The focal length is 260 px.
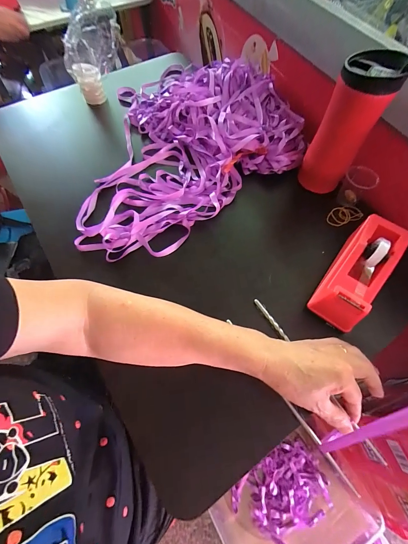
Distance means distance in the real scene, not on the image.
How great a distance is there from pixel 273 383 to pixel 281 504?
596mm

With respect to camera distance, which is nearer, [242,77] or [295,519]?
[242,77]

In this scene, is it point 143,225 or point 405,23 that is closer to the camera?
point 143,225

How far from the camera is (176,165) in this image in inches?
19.08

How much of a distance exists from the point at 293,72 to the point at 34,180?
0.73 m

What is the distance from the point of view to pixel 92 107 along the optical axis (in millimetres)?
586

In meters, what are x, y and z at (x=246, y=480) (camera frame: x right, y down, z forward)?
(0.108, 0.531, 0.677)

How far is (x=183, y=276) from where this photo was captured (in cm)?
70.5

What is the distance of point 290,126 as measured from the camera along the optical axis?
46.9 centimetres

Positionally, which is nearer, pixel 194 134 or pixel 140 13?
pixel 194 134

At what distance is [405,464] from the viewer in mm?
397

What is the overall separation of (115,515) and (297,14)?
1.08 m

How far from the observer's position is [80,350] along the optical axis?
303mm

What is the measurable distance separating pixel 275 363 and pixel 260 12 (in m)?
0.82

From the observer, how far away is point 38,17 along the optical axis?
2.866 ft

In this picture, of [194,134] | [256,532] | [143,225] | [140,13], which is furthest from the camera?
[140,13]

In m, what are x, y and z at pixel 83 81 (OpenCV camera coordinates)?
(-0.259, -0.408, 0.538)

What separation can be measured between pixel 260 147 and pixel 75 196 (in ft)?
1.83

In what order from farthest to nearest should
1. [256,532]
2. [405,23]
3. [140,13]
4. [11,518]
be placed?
1. [140,13]
2. [405,23]
3. [256,532]
4. [11,518]

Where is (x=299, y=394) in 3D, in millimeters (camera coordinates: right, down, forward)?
(98, 126, 271)

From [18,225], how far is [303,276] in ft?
2.98

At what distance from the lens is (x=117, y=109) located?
23.42 inches

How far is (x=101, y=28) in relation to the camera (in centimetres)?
47.6
